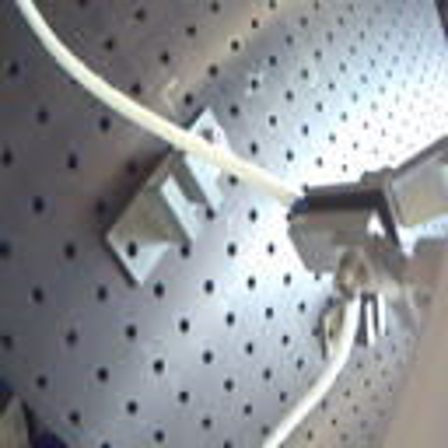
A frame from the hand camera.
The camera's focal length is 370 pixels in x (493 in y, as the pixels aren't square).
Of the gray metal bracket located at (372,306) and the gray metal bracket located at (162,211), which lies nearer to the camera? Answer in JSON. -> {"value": "gray metal bracket located at (162,211)"}
